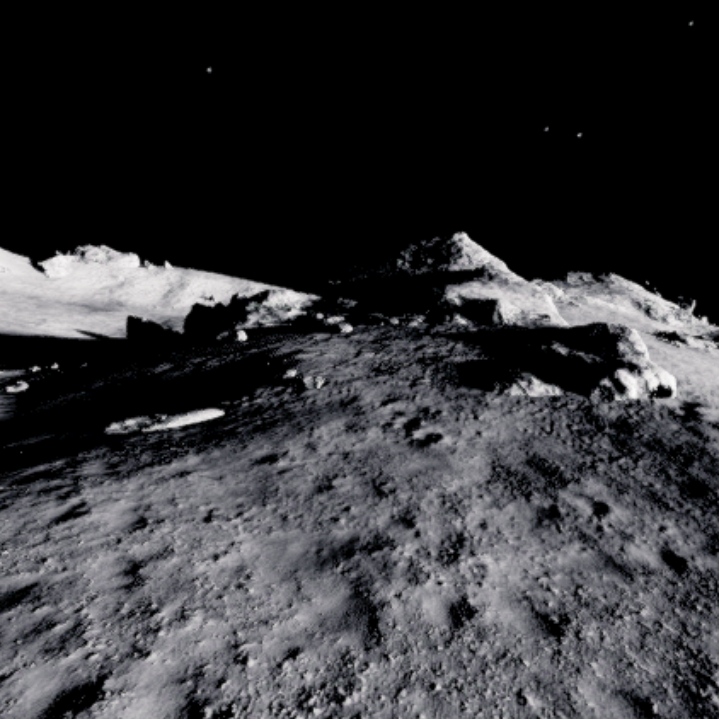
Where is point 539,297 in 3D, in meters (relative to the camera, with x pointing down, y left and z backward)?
(-3.88, -11.88, -36.80)

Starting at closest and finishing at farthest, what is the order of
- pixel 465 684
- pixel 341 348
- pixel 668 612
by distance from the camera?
pixel 465 684, pixel 668 612, pixel 341 348

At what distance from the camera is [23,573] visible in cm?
630

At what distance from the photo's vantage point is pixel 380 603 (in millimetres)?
6334

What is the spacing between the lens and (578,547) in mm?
8392

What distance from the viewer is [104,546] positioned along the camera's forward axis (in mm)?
7160

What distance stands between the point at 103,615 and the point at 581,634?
5.38 m

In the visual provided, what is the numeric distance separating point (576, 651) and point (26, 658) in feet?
18.4

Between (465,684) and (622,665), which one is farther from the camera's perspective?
(622,665)

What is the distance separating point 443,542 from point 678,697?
3509mm

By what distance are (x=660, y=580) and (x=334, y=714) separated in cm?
545

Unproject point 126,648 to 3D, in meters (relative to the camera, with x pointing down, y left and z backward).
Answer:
(2.89, 2.31, -5.16)

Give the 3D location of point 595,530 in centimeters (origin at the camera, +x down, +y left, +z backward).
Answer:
(295, -399, -910)

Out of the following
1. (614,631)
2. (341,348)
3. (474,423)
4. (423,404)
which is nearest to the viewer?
(614,631)

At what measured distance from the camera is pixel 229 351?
25159 mm

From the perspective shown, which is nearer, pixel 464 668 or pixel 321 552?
pixel 464 668

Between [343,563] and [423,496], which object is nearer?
[343,563]

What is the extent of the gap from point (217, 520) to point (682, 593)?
6.75 meters

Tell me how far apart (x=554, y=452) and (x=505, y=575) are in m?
6.56

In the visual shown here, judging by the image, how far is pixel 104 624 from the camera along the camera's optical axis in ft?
18.0

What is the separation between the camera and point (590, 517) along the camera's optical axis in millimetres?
9662

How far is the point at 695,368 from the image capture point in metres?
25.8

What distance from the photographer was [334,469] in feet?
36.2
